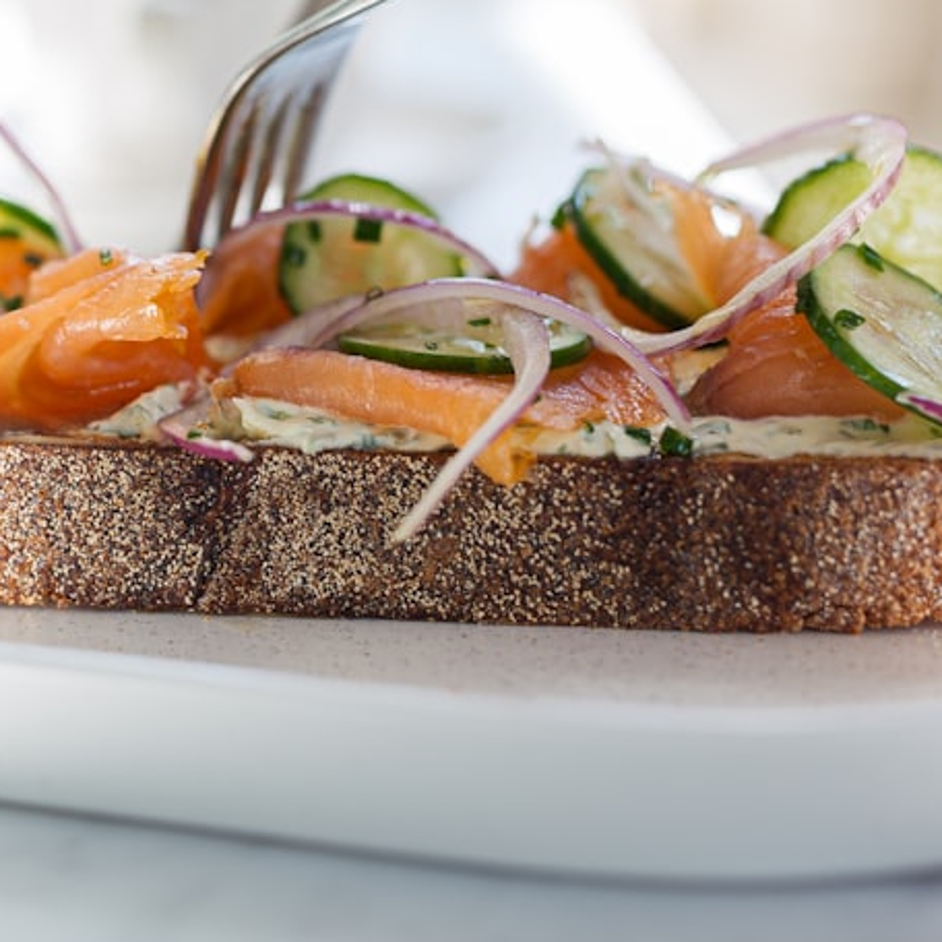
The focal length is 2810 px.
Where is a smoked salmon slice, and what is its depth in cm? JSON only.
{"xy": [445, 399], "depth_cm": 34.7}
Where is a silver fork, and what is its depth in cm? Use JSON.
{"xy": [323, 38], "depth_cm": 38.6}
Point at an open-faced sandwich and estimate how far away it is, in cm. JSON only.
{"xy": [459, 407], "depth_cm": 34.6}
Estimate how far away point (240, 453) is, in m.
0.35
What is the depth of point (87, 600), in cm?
35.8
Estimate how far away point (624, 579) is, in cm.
34.7
